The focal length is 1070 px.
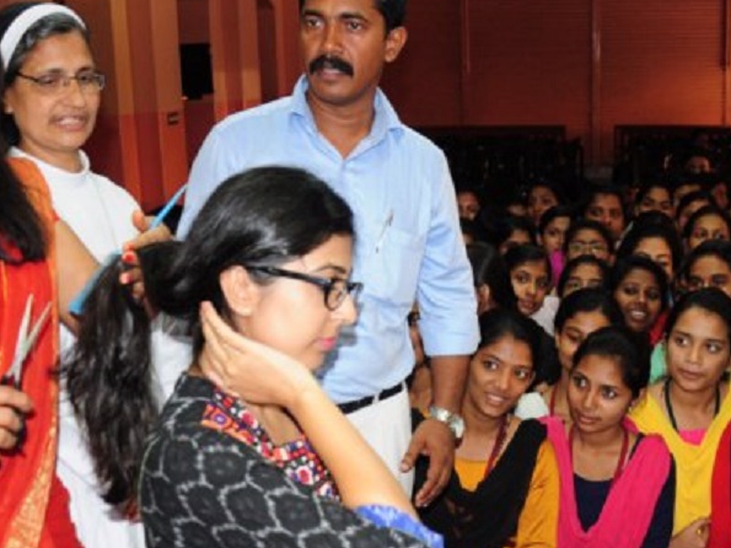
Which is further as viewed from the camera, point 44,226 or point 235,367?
point 44,226

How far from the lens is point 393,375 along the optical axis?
7.84 feet

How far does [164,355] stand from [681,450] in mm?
1611

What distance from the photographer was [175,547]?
1.45 m

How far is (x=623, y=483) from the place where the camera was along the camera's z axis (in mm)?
2822

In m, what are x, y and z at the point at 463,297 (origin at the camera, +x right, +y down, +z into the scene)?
(0.24, 0.06, 2.59)

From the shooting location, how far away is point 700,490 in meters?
2.94

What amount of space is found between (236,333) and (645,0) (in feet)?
56.6

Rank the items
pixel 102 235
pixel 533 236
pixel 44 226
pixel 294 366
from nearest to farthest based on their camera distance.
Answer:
1. pixel 294 366
2. pixel 44 226
3. pixel 102 235
4. pixel 533 236

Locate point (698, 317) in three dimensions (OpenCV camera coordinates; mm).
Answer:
(967, 126, 3038)

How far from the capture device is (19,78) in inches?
90.9

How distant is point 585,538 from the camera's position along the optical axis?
2.82m

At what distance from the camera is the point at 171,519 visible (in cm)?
143

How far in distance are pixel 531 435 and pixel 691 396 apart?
0.56 meters

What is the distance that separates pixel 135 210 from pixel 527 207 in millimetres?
5610

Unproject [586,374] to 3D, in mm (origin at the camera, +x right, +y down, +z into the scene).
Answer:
(603, 273, 2866)

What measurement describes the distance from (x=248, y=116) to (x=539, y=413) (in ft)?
4.49

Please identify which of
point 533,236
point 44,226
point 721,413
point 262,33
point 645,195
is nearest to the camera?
point 44,226

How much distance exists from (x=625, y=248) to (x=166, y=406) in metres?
3.54

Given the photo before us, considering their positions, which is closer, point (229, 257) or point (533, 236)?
point (229, 257)

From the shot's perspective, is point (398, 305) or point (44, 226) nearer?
point (44, 226)

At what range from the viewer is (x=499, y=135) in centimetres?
1638

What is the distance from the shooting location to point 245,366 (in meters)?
1.45
